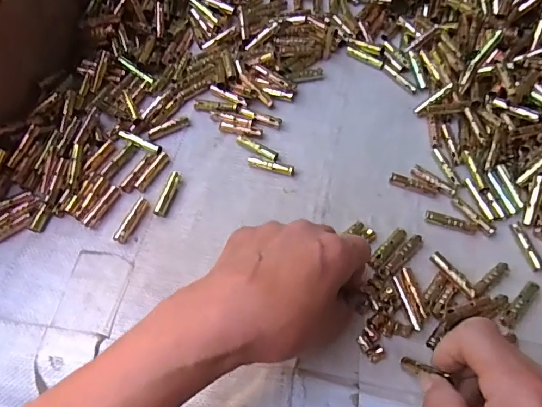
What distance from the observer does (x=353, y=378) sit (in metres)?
0.290

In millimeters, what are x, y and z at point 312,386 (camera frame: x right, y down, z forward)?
(26, 117, 277)

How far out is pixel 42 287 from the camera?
317 mm

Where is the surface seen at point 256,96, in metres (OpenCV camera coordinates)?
(-0.014, -0.099, 0.399)

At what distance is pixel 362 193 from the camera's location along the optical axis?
360mm

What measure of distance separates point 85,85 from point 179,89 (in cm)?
8.7

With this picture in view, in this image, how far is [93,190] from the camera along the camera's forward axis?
0.355 metres

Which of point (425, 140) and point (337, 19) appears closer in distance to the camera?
point (425, 140)

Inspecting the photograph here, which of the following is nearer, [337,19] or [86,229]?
[86,229]

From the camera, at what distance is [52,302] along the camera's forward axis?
311 mm

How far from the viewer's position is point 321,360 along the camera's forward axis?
0.293 metres

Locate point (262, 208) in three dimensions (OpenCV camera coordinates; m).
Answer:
(-0.007, 0.004, 0.355)

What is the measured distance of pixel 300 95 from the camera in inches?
16.41

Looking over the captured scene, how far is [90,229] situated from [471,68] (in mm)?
362

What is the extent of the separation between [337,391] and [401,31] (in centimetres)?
35.9

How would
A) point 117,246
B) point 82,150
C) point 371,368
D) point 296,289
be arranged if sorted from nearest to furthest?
point 296,289, point 371,368, point 117,246, point 82,150

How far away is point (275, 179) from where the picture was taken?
1.205 feet

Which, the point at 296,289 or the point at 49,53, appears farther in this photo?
the point at 49,53

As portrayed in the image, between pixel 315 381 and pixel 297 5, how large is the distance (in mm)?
383

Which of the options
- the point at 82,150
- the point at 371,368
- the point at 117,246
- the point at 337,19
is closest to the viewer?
the point at 371,368

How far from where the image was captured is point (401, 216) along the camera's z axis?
350mm

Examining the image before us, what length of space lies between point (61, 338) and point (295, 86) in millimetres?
288

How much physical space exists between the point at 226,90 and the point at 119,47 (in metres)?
0.116
